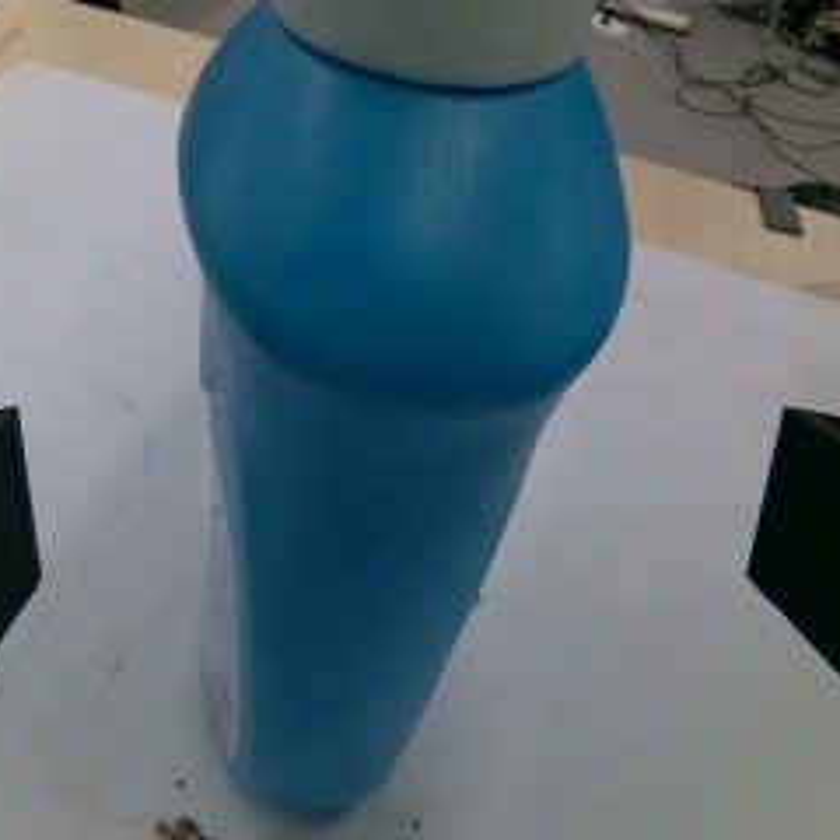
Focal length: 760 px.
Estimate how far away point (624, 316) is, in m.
0.33
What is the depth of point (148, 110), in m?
0.40
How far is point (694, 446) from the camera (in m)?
0.29
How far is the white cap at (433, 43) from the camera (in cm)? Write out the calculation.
Physical size ≈ 2.6 cm
Endpoints: (309, 43), (579, 43)
Size in pixels = 579 - 309 = 270 px
Distance from the camera = focal length · physical size / size in pixels = 760 · 2.6 / 270 = 7.3 cm
